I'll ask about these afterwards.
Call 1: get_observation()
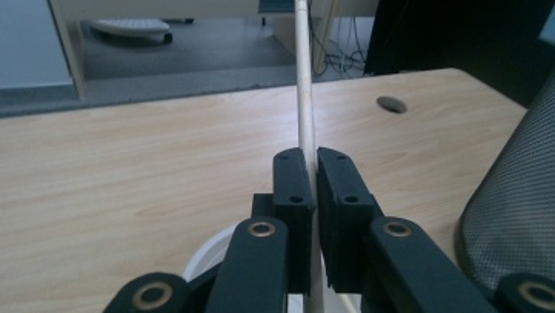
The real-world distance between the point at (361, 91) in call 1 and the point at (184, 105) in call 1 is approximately 0.3m.
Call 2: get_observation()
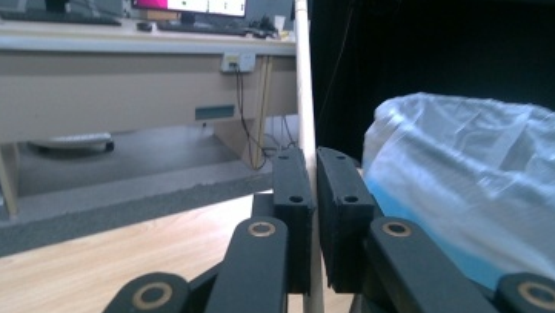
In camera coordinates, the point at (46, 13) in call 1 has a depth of 1.2m.
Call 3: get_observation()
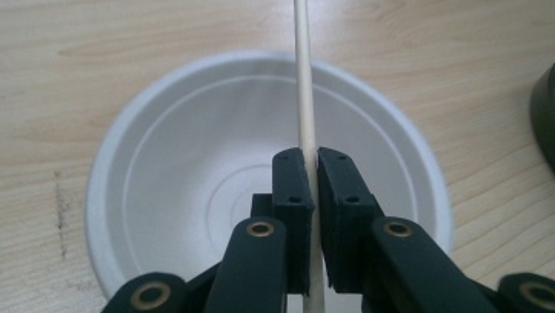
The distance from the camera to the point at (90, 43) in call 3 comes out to 0.2m.
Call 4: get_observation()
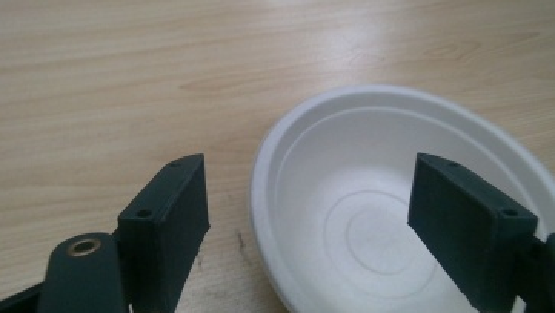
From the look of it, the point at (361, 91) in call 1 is 0.5m from the camera.
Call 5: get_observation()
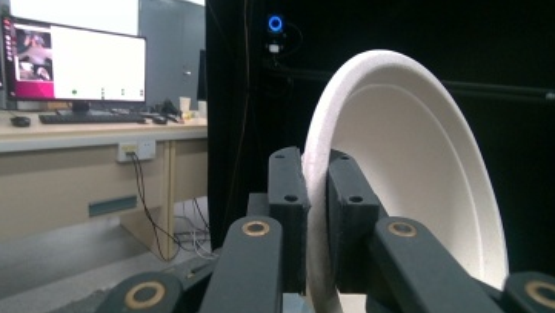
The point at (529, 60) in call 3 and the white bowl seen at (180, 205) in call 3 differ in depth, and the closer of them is the white bowl seen at (180, 205) in call 3.
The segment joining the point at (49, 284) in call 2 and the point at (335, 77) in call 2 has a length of 1.4m.
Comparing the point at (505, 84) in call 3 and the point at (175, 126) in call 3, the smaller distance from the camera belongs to the point at (175, 126) in call 3.
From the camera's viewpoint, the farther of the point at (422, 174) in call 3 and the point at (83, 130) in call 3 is the point at (83, 130) in call 3.
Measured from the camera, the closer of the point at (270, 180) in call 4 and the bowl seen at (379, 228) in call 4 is the point at (270, 180) in call 4.
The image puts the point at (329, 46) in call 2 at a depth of 1.5m.
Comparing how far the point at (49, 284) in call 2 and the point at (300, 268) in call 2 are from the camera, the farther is the point at (49, 284) in call 2.
